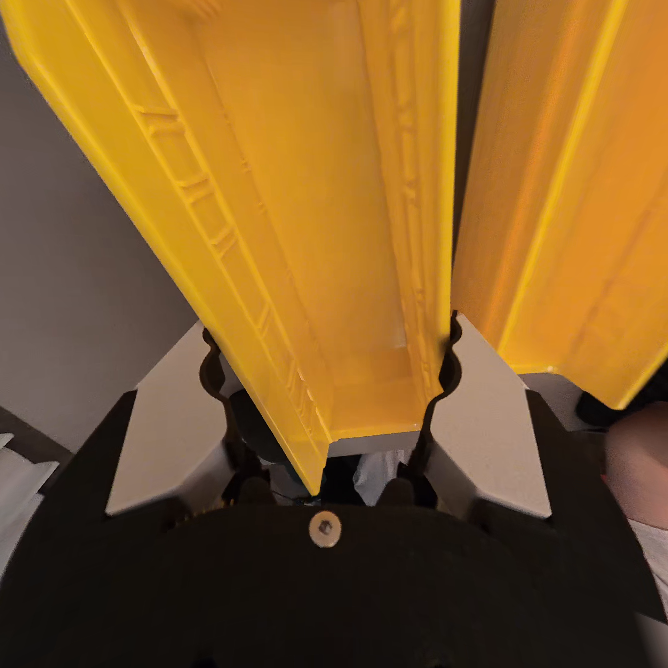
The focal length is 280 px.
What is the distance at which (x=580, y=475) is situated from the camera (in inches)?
2.44

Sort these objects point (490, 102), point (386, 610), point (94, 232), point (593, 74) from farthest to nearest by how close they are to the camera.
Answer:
point (94, 232) → point (490, 102) → point (593, 74) → point (386, 610)

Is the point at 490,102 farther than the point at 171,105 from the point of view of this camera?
Yes

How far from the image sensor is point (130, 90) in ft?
0.305

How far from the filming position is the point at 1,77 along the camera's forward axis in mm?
196

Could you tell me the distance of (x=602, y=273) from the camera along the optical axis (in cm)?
20.9

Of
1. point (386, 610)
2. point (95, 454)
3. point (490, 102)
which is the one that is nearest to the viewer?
point (386, 610)

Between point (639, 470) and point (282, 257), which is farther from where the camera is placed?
point (639, 470)

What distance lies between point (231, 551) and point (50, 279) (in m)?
0.380

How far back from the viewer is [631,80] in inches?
6.69

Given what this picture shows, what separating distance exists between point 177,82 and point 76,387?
0.443 meters

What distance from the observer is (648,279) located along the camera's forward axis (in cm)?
18.3

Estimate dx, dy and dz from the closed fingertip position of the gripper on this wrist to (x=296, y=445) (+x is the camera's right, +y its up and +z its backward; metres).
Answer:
(-0.024, -0.087, -0.030)

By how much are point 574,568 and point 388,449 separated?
47.0 centimetres

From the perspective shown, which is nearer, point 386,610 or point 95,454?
point 386,610

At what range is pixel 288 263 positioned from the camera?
0.672 ft

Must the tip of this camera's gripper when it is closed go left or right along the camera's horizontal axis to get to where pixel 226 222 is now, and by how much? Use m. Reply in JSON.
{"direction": "left", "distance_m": 0.051}

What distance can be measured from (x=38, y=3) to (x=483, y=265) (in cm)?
21.5

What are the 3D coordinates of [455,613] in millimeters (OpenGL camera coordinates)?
(18, -41, -41)

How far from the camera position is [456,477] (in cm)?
6.3

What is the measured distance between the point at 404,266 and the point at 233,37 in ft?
0.456

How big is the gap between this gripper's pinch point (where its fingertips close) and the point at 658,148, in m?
0.217

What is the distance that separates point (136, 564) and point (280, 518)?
0.93 inches

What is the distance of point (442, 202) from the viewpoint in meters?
0.095

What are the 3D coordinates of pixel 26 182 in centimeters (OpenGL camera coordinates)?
(-25.9, 12.7, -23.6)

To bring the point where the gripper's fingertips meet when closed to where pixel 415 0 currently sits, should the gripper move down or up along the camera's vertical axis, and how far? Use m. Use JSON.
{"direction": "up", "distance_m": 0.081}

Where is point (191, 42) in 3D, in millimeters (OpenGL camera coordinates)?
(-65, 132, -127)
